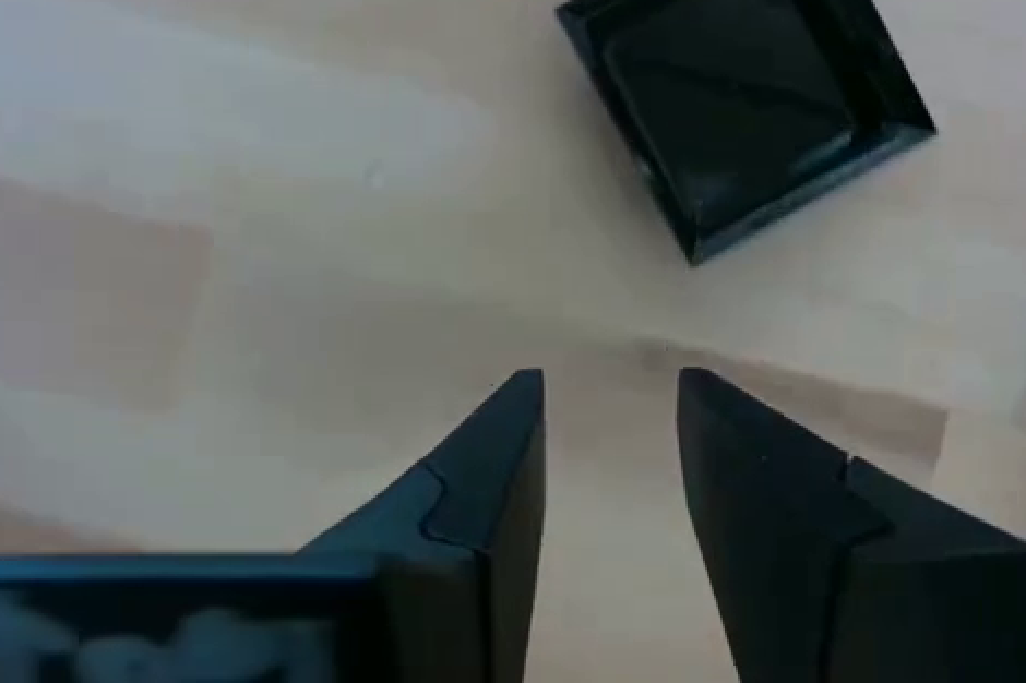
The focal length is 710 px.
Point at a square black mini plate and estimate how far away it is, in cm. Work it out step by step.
Pixel: (730, 40)
Endpoints: (625, 137), (871, 5)
Size in the image = sqrt((871 - 625)^2 + (137 - 5)^2) = 279 px
True size: about 6.0 cm
Depth = focal length * true size / size in the image = 710 * 6.0 / 279 = 15.3 cm
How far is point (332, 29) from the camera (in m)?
0.162
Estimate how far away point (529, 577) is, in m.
0.088
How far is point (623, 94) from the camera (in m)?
0.161
